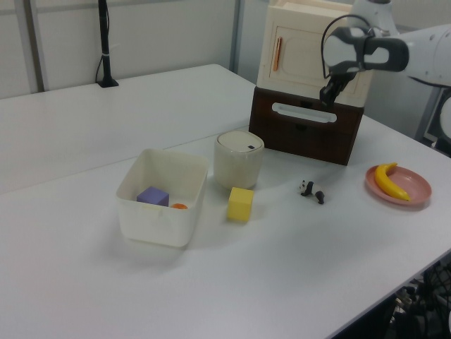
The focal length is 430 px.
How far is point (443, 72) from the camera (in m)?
0.739
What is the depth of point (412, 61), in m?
0.786
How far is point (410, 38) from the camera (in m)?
0.786
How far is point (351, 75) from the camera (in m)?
1.136
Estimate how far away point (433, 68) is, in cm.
75.5
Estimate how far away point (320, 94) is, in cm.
119.6
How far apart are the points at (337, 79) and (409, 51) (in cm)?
36.8
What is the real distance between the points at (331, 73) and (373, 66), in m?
0.303
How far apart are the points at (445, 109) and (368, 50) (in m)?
0.247
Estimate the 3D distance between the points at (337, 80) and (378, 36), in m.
0.215
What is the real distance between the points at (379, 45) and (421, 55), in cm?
8.9
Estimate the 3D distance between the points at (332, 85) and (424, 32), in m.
0.395
